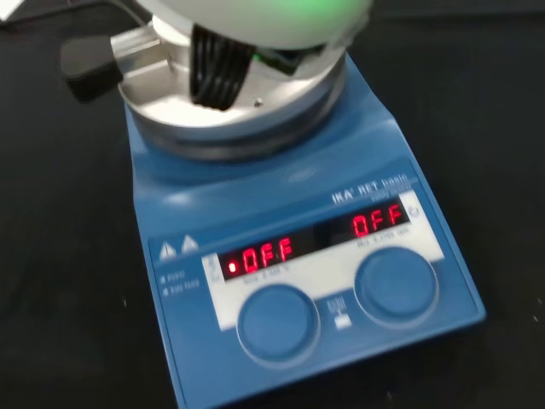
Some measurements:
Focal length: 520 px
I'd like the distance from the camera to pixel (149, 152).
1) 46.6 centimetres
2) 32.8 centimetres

2) 32.8 centimetres

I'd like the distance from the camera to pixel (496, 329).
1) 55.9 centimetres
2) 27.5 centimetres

2) 27.5 centimetres

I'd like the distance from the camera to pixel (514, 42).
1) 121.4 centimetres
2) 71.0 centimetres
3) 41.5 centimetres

3) 41.5 centimetres

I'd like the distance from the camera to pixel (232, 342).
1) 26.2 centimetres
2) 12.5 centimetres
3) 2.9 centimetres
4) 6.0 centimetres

1) 26.2 centimetres

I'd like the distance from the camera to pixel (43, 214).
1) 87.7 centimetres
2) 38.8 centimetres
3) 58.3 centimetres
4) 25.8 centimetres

2) 38.8 centimetres

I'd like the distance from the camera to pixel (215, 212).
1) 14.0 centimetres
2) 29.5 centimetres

2) 29.5 centimetres

